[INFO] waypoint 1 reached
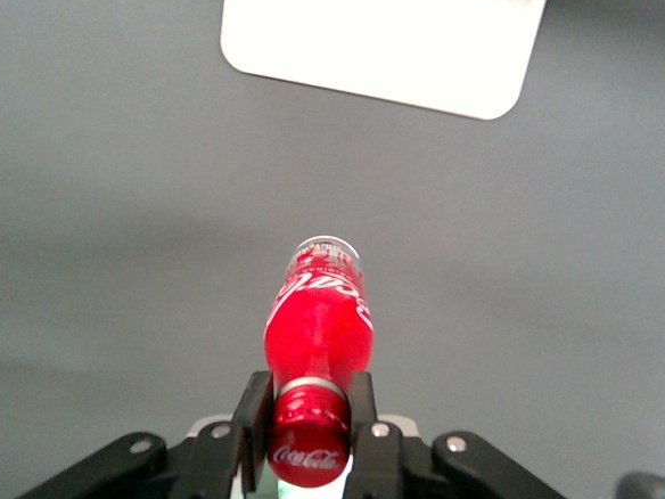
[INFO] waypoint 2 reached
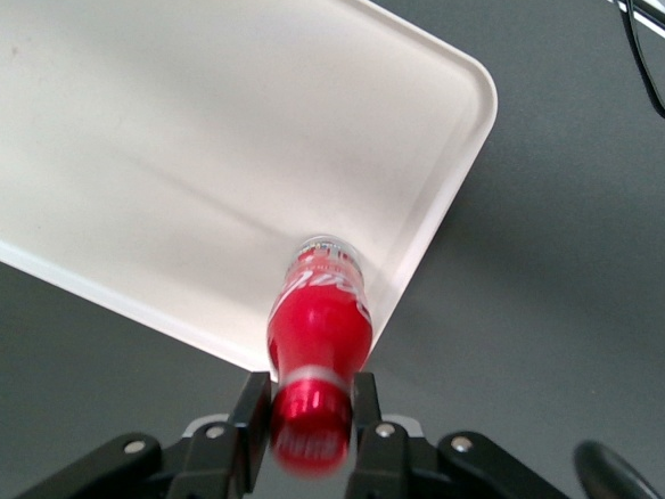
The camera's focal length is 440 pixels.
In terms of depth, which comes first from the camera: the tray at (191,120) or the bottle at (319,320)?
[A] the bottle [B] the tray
A
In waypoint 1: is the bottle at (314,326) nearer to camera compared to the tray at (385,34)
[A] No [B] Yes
B
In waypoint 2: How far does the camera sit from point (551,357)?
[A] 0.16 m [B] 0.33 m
B
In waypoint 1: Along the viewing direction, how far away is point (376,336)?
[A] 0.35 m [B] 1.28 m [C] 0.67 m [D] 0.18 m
C
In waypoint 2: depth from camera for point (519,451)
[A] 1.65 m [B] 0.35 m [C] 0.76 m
B
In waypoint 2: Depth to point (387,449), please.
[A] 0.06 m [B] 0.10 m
B
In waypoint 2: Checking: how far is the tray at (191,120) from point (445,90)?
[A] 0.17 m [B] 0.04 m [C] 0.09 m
A
